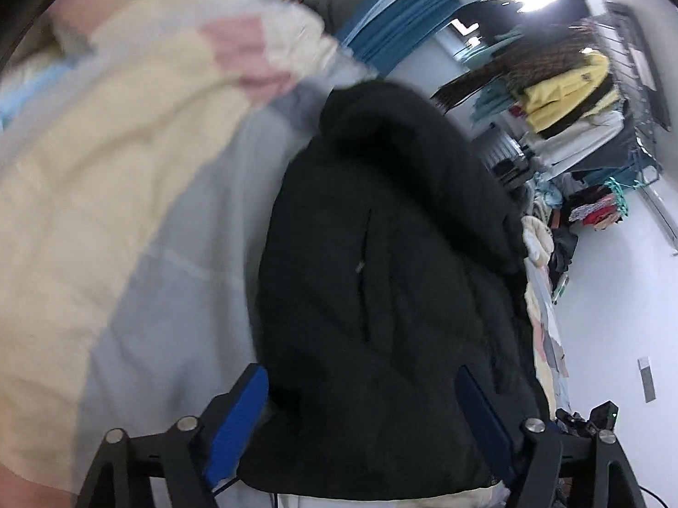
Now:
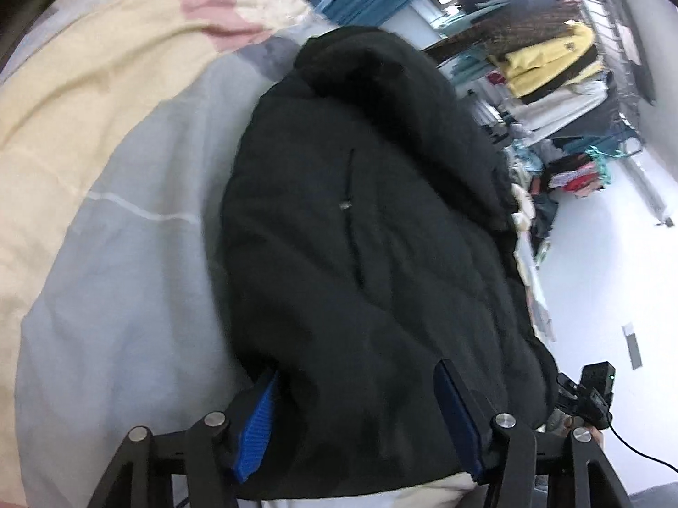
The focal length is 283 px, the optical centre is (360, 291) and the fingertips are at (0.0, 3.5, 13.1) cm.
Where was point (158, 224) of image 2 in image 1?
[208, 281]
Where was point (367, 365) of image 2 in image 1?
[365, 403]
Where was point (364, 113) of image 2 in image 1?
[382, 170]
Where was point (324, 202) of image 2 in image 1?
[341, 265]
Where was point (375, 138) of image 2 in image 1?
[392, 196]
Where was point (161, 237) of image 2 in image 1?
[210, 292]
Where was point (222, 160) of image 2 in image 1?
[259, 221]
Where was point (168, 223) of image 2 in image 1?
[216, 282]
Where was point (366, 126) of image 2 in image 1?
[384, 184]
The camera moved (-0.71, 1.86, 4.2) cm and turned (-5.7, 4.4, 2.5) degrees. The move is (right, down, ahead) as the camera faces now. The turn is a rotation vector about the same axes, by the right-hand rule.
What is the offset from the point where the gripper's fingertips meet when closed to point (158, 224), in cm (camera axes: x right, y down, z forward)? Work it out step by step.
Same point in image 1: (208, 281)
Lens distortion: too large to triangulate
Depth ≈ 12.9 cm
Right of the camera ≈ -11.7 cm
Down from the camera ≈ -3.9 cm
From the fingertips = (right, down, depth) - fingertips = (-11.7, -3.9, 12.9) - (0.0, 3.5, 13.1) = (-11.7, -7.4, -0.2) cm
Is that point where the fingertips would close? no
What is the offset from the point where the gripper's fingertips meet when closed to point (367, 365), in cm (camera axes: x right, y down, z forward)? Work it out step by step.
Same point in image 1: (365, 403)
Lens distortion: too large to triangulate
Depth ≈ 13.4 cm
Right of the camera = (x - centre x) × depth / focal length = (367 - 360) × 13.4 / 283 = 0.3 cm
Down from the camera = (y - centre y) × depth / focal length = (365 - 291) × 13.4 / 283 = 3.5 cm
From the fingertips = (right, down, depth) - fingertips = (0.3, 3.5, 13.4) - (0.0, 3.5, 13.1) = (0.3, 0.0, 0.3) cm
Is that point where the fingertips would close? yes
